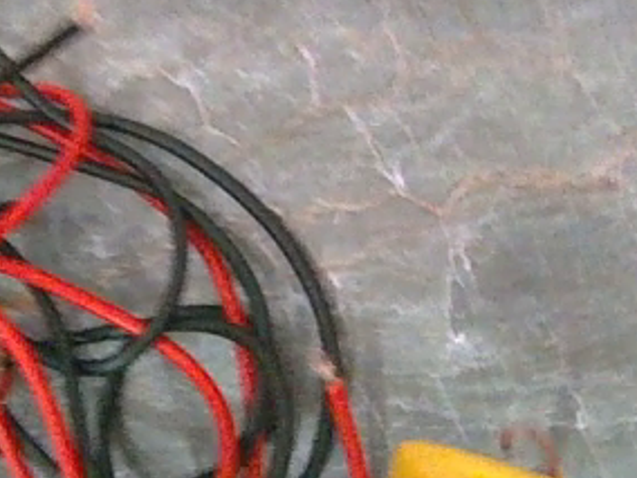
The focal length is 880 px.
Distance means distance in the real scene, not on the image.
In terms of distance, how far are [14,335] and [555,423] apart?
3.83 inches

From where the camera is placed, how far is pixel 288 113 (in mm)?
175

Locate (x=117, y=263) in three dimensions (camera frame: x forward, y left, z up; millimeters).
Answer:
(182, 42, -5)

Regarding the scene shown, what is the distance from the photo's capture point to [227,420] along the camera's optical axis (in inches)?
6.51

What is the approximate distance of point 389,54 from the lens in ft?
0.564

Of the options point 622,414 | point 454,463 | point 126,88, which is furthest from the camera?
point 126,88

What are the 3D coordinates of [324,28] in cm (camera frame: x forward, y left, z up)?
(17.5, -0.1, 4.2)

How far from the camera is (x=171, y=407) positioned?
7.01 inches

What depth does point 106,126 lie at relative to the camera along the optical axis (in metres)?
0.181

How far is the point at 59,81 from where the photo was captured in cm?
18.7

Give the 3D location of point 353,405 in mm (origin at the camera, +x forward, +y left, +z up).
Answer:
(171, -6, -31)

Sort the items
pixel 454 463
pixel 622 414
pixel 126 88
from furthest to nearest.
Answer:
pixel 126 88 → pixel 622 414 → pixel 454 463

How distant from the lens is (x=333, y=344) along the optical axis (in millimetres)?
169

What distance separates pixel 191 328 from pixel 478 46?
0.251ft

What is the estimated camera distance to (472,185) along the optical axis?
16.8 centimetres

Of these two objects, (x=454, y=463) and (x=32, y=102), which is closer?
(x=454, y=463)

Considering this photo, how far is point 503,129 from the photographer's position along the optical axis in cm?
16.7

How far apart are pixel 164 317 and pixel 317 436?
36mm

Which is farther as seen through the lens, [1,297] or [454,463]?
[1,297]

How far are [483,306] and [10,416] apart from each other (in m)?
0.097

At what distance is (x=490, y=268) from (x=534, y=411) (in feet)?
0.085

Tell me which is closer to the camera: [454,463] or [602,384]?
[454,463]
